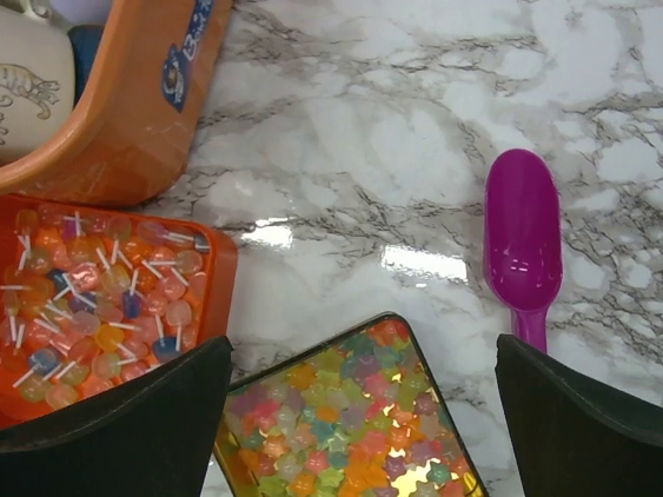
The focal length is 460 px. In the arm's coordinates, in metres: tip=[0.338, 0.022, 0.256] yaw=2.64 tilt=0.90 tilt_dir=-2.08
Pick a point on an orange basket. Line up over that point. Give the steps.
Orange basket: at (119, 152)
Spot straight below the gripper: (369, 318)
Gap right in the image: about -0.148 m
Gap up in the image: about 0.105 m
Image right, in the arm's axes = (cos(yaw), sin(yaw)) = (cos(2.64), sin(2.64)) = (-0.877, 0.481)
Image up, in the arm's axes = (-sin(yaw), cos(yaw)) = (-0.481, -0.877)
Move = gap right * image right + gap up * image up = -0.148 * (-0.877, 0.481) + 0.105 * (-0.481, -0.877) = (0.079, -0.163) m
Target = tip + move = (0.338, 0.022) + (0.079, -0.163) = (0.417, -0.141) m
Distance to move = sqrt(0.079^2 + (-0.163)^2) = 0.181 m
Already lined up (within 0.02 m)? 0.181 >= 0.02, so no
